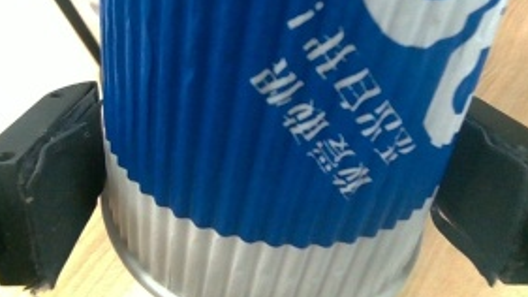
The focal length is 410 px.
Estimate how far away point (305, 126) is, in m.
0.06
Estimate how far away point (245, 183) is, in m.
0.06
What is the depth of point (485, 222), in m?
0.08
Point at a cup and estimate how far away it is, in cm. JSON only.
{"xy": [305, 2], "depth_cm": 5.1}
